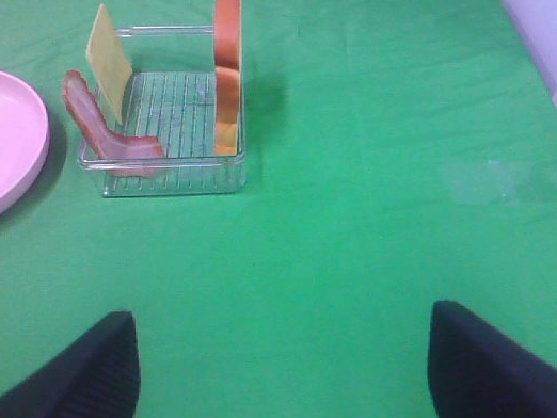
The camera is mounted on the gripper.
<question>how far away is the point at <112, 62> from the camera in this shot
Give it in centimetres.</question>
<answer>51.4 centimetres</answer>
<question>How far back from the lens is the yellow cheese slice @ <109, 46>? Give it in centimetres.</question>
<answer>50.8 centimetres</answer>
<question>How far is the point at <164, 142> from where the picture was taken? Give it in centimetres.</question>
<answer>49.9 centimetres</answer>
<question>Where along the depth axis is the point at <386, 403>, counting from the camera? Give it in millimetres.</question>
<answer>349 millimetres</answer>
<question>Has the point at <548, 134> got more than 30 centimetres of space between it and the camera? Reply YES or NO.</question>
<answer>YES</answer>
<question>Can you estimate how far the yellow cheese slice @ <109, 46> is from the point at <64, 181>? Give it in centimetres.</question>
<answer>14.0 centimetres</answer>
